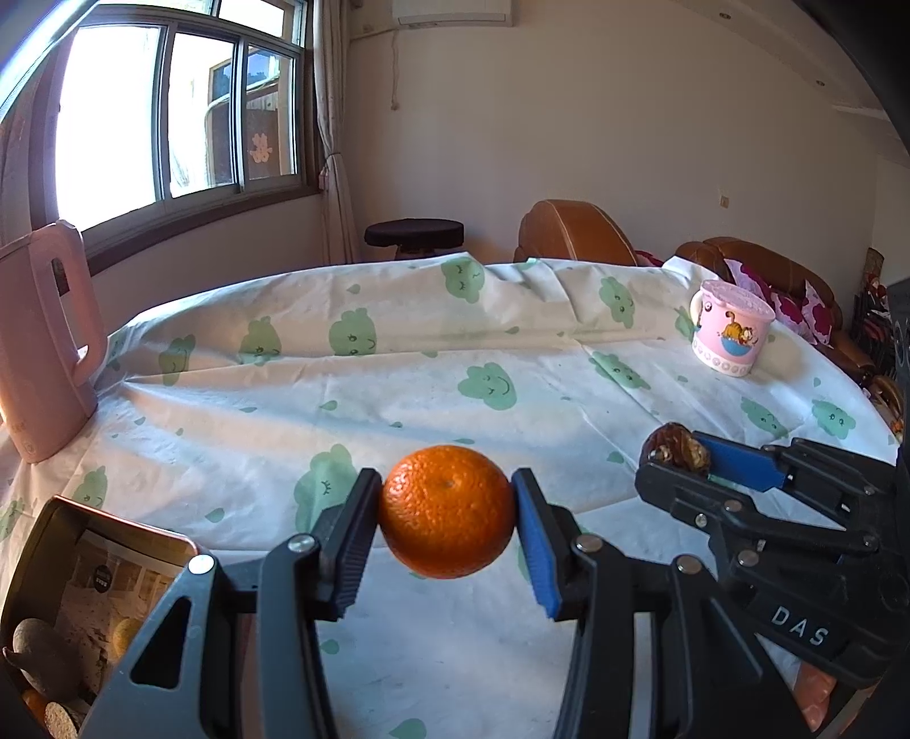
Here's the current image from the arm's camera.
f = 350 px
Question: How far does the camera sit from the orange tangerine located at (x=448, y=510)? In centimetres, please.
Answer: 10 cm

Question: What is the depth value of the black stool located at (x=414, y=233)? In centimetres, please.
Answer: 180 cm

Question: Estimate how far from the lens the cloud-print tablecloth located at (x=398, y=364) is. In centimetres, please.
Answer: 29 cm

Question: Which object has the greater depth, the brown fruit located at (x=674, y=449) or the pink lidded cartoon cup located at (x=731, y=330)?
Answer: the pink lidded cartoon cup

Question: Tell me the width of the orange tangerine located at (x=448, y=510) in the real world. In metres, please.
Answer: 0.04 m

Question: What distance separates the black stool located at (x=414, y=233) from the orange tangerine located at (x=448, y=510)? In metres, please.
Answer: 1.94 m

